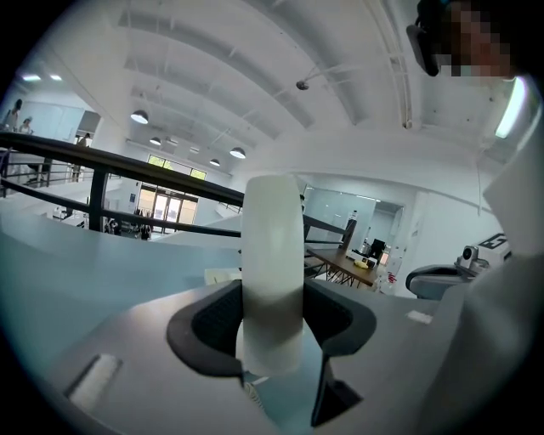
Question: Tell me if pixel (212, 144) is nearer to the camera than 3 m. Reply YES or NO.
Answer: NO

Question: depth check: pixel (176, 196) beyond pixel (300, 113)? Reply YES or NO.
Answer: YES

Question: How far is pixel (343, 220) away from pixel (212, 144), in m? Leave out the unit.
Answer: 6.51

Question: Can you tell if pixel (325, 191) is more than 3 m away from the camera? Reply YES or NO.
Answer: YES

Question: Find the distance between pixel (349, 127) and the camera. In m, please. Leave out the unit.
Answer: 2.44

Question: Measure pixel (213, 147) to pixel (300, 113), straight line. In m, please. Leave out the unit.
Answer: 4.52

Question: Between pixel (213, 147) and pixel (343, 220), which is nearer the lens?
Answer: pixel (343, 220)

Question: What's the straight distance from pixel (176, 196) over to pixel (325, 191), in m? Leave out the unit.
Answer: 7.32

